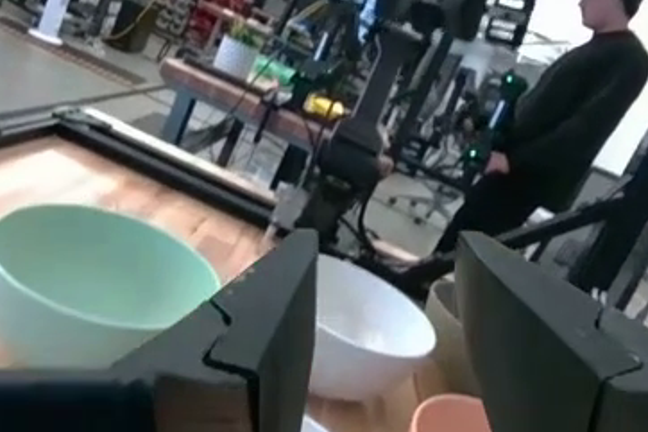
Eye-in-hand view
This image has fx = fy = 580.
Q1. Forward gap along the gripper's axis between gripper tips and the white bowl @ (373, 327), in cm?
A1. 35 cm

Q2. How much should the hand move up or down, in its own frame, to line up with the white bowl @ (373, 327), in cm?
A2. down 27 cm

